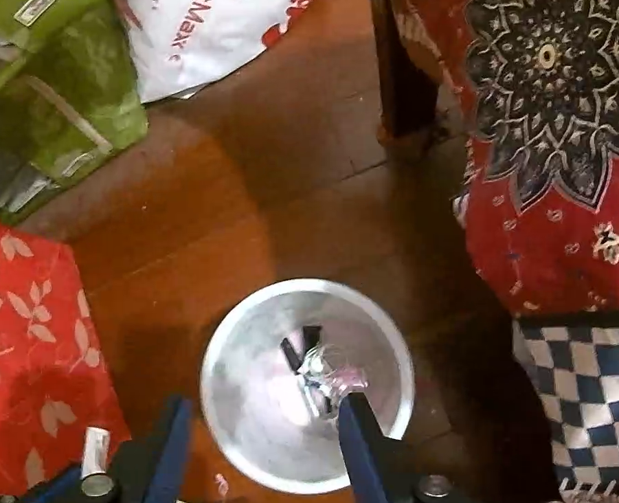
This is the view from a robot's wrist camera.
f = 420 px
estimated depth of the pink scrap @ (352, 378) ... 473 mm
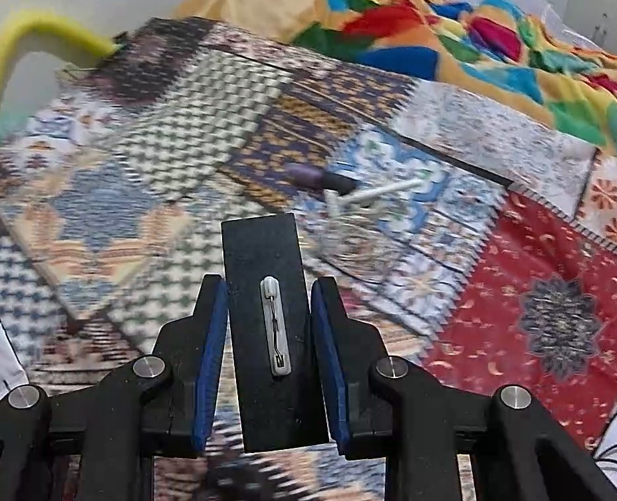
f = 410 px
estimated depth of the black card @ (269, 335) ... 117 mm
